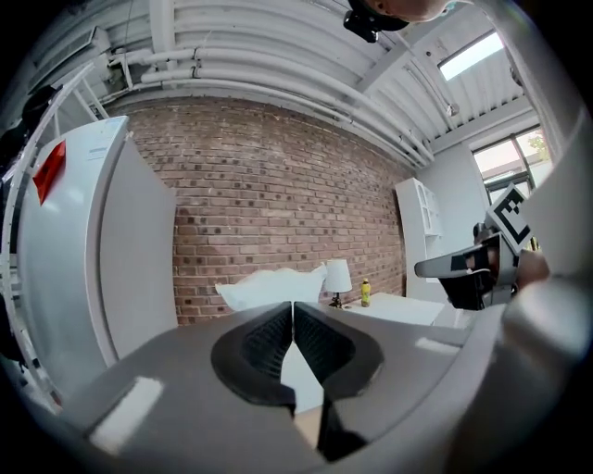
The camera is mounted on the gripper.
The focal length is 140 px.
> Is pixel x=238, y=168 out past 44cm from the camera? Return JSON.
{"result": true}
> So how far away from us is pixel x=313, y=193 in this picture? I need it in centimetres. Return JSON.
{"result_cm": 107.3}
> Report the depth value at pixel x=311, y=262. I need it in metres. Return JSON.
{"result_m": 0.986}
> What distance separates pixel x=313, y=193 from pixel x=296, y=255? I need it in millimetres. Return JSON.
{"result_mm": 507}
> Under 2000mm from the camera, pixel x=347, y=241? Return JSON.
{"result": true}
